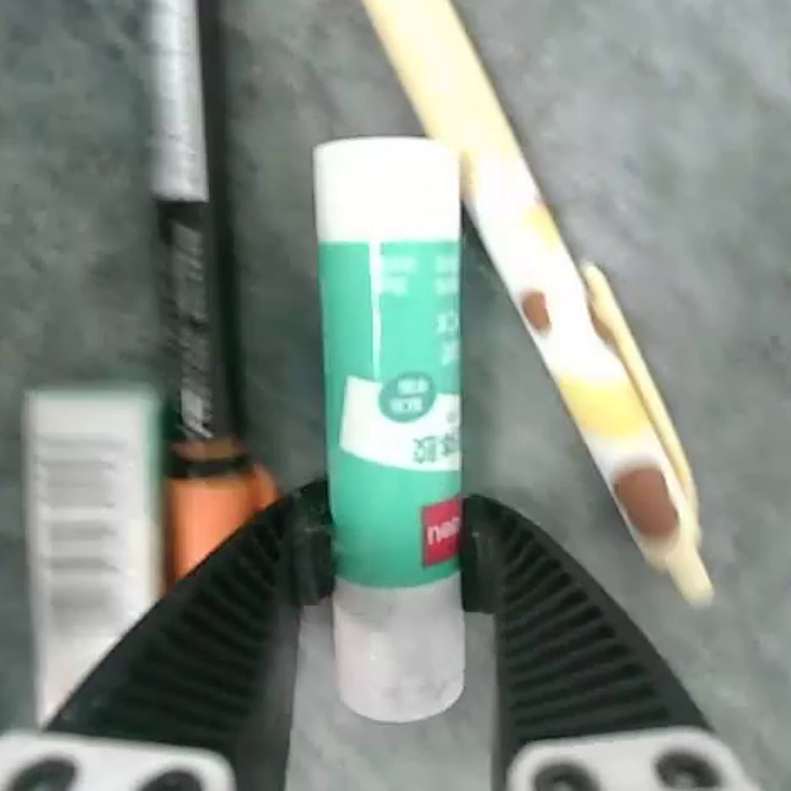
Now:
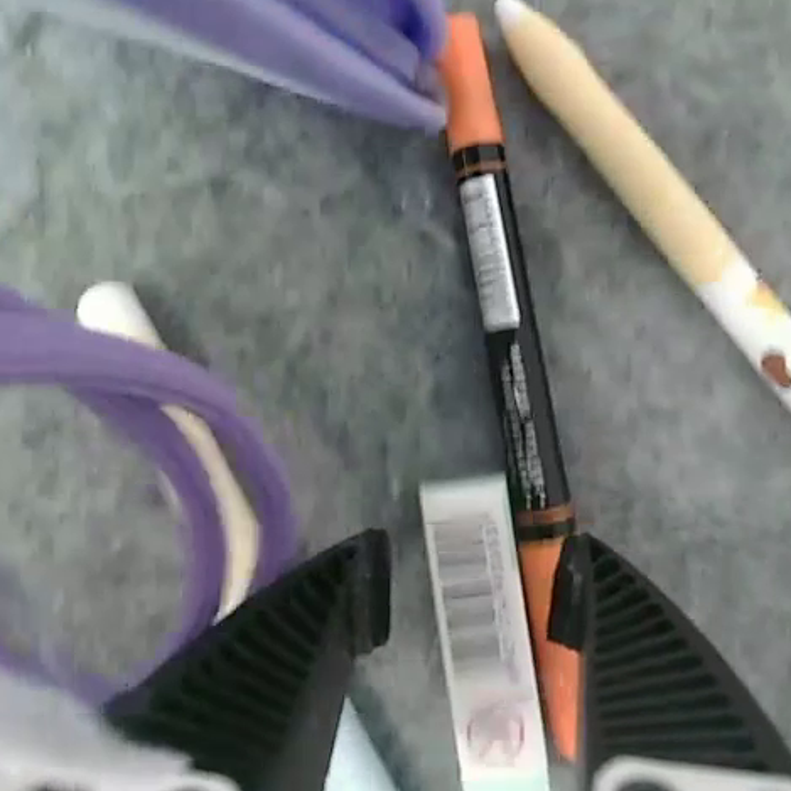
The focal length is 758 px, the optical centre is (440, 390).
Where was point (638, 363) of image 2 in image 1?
hidden
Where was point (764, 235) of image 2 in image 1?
[564, 148]
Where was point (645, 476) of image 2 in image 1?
hidden
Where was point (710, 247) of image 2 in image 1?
[490, 145]
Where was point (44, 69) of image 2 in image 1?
out of view
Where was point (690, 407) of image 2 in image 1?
hidden
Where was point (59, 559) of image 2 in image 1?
out of view
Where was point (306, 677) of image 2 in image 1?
on the gripper
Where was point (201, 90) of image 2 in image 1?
out of view
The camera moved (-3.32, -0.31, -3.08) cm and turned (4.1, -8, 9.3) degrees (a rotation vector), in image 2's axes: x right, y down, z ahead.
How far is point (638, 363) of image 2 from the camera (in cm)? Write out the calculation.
In image 1: hidden, so can't triangulate
Depth by eye ≈ 15.0 cm
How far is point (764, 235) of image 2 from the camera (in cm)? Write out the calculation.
In image 1: (564, 148)
Lens distortion: small
Corrected for the turn = (564, 148) rotated by (-4.1, 8, -9.3) degrees = (634, 175)
Disparity in x = 634 - 764 = -130 px
Pixels from centre = 634 - 440 = 194 px
Depth = (focal length * move right - pixels from centre * move ahead) / disparity = (758 * (-3.32) - 194 * (-3.08)) / (-130) = (-2516.56 - (-597.52)) / (-130) = -1919.04 / (-130) = 14.8 cm
